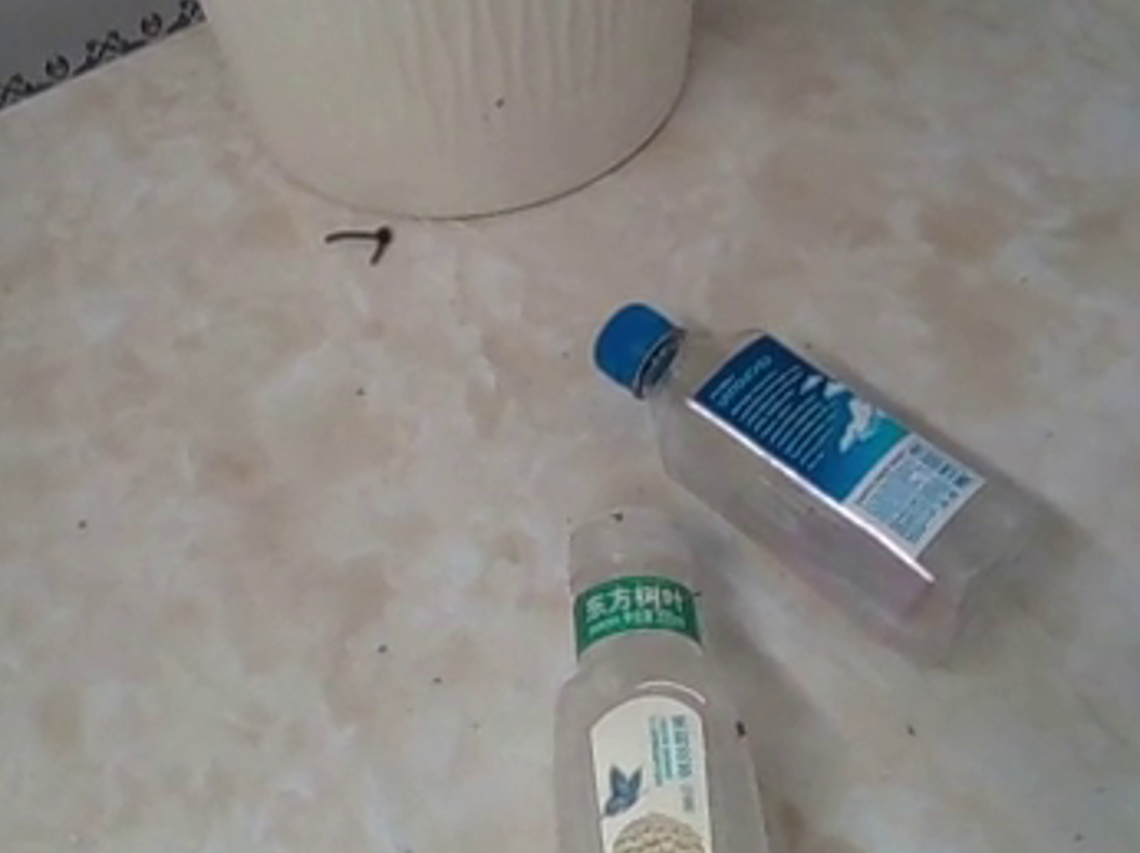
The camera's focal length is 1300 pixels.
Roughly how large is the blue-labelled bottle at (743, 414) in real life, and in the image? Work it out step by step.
Physical span ≈ 15.7 cm
Opposite edges: (611, 317), (972, 581)
Span in the image = sqrt((972 - 611)^2 + (581 - 317)^2) = 447 px
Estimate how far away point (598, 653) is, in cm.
39.5
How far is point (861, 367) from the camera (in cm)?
51.2
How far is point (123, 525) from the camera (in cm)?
49.1
